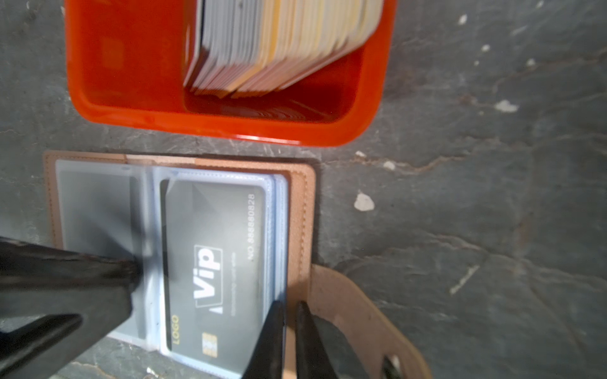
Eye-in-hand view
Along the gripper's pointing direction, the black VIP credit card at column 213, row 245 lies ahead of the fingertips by 0.6 inches.
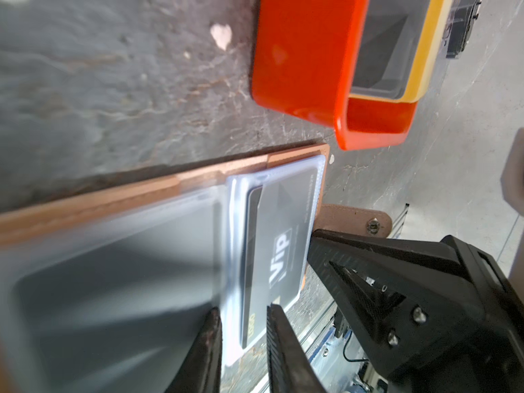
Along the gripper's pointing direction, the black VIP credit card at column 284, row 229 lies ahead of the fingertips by 1.4 inches.
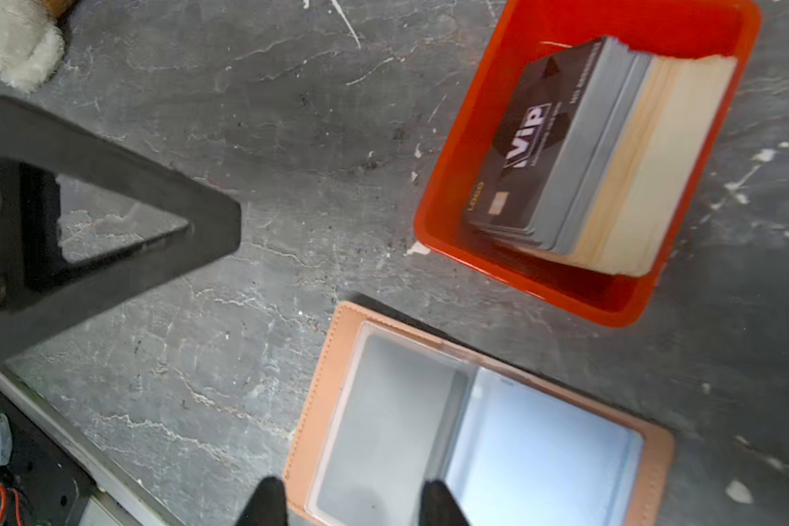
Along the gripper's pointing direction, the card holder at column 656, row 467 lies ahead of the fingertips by 2.6 inches.
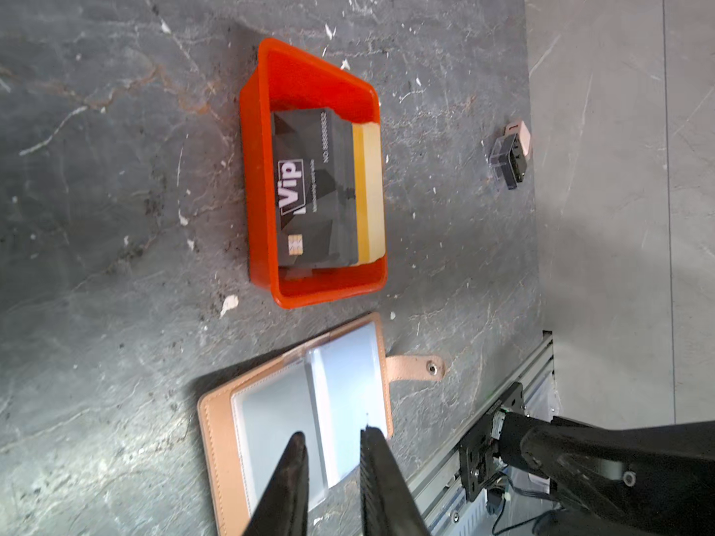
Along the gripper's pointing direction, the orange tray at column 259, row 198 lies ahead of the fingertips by 4.5 inches.
